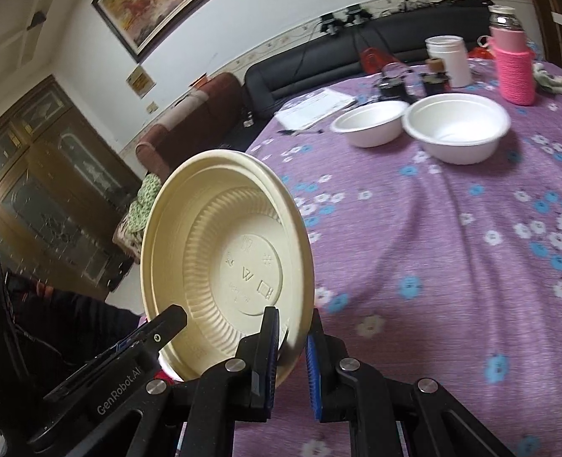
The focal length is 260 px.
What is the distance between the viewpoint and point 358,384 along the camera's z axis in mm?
64

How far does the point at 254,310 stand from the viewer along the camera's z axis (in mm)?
160

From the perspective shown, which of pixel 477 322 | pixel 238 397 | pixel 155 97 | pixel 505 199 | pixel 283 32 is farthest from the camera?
pixel 155 97

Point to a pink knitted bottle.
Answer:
(513, 63)

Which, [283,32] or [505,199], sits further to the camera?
[283,32]

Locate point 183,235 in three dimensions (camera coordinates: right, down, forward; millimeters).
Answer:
(-72, 4, 184)

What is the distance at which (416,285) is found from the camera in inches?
8.11

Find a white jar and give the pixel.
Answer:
(450, 59)

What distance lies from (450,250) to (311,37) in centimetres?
174.7

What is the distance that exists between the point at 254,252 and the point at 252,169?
2.31 inches

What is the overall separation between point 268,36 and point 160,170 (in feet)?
3.858

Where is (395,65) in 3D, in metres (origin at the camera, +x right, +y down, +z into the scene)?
(0.221, -0.326, 0.403)

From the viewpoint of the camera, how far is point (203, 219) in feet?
0.595

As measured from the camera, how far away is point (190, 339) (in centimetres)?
17.1

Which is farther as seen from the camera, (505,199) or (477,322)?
(505,199)

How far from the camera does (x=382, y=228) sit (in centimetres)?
26.8

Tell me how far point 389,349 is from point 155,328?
0.574 feet

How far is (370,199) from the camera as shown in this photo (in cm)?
31.0

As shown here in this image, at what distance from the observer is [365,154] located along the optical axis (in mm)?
376
